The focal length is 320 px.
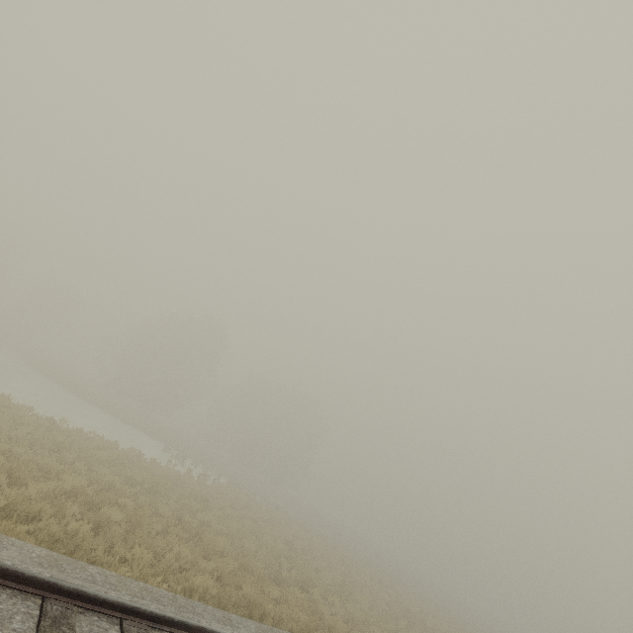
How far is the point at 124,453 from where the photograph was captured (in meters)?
17.7

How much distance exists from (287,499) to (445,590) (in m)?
30.5

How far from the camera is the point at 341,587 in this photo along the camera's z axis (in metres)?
15.5

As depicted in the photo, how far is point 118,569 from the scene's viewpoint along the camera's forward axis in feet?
23.8

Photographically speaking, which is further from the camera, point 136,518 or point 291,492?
point 291,492

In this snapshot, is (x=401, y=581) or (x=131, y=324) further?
(x=131, y=324)

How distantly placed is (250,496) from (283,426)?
99.2 feet

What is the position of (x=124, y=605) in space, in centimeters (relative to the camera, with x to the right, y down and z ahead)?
(-311, 467, 511)

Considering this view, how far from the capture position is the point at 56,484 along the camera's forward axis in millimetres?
9125

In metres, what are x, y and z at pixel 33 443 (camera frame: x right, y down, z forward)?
(-9.95, 4.46, 11.12)

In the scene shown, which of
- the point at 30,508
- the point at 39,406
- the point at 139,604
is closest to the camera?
the point at 139,604

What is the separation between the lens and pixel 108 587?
599 cm

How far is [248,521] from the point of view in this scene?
1775cm

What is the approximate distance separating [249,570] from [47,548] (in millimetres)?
7433

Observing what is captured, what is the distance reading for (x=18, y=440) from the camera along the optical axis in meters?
10.9

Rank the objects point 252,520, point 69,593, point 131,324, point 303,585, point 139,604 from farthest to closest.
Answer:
point 131,324
point 252,520
point 303,585
point 139,604
point 69,593

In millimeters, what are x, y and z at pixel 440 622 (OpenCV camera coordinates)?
(8812, 21731, 22469)

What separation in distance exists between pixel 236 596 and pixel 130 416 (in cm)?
3235
